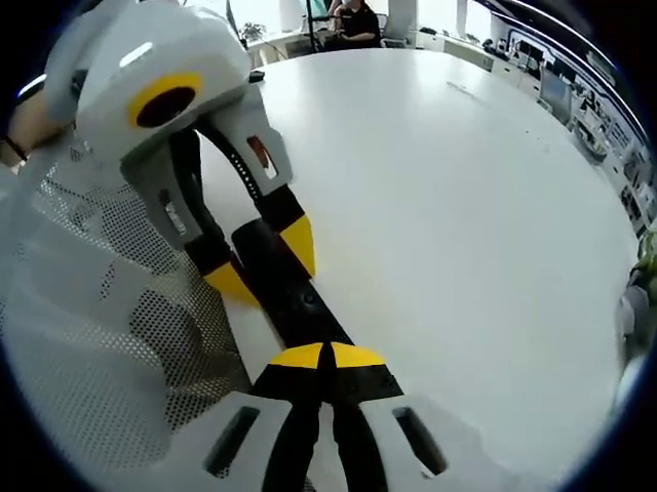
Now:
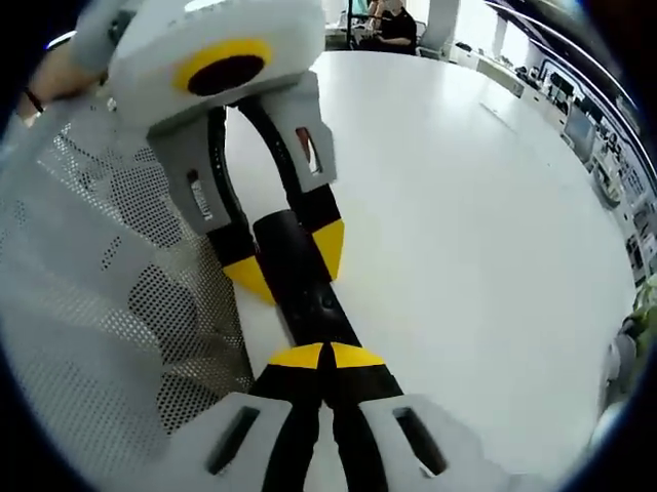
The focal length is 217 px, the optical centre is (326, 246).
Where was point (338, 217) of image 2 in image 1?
[302, 214]
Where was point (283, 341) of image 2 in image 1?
[273, 340]
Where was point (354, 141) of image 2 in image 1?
[325, 141]
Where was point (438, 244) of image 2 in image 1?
[418, 226]
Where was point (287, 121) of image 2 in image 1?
[238, 133]
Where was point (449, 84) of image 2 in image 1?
[417, 70]
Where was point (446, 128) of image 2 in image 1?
[416, 113]
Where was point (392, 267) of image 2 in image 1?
[372, 255]
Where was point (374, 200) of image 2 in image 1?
[348, 193]
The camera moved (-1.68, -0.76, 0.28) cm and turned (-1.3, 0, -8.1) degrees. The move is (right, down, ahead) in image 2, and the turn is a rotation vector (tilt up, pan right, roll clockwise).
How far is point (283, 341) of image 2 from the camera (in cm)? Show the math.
In image 1: (273, 340)
Lens distortion: too large to triangulate
Depth by eye ≈ 13.8 cm
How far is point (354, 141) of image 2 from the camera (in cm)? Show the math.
In image 1: (325, 141)
Lens distortion: too large to triangulate
Depth by eye ≈ 23.9 cm
